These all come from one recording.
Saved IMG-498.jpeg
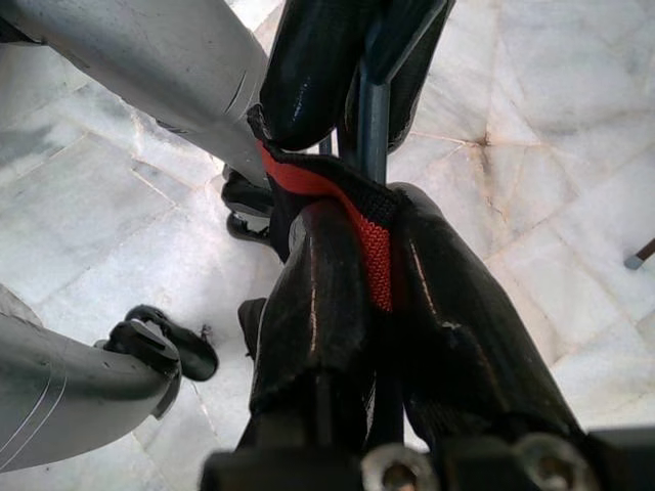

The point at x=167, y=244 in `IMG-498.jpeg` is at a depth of 0.774 metres.
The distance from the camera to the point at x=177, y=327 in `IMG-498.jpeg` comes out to 0.716 metres.
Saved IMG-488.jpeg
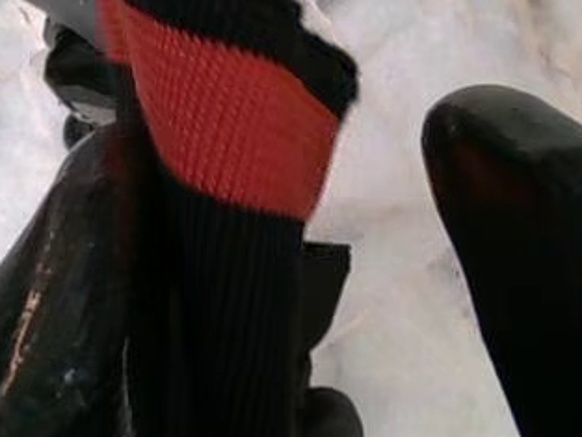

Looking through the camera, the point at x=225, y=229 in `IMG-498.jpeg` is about 0.788 metres away.
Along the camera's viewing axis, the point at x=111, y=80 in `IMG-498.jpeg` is 0.227 metres out.
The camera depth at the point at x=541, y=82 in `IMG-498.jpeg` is 0.937 metres.
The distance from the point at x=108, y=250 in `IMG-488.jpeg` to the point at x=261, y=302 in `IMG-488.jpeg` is 0.014 metres.
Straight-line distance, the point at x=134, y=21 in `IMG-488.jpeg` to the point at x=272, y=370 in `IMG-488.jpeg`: 0.034 metres.
